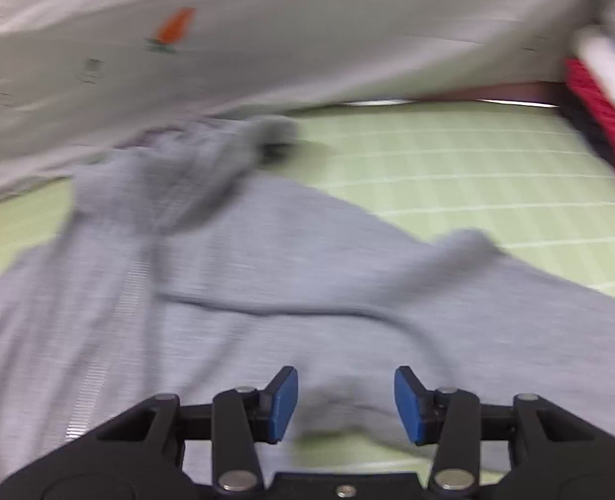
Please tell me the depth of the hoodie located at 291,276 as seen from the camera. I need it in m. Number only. 0.244
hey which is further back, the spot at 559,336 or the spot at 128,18 spot at 128,18
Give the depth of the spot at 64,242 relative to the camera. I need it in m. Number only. 0.315
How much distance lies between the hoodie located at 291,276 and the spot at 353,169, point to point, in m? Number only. 0.143
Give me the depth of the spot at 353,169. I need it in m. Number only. 0.339
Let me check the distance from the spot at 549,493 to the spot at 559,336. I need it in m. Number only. 0.184
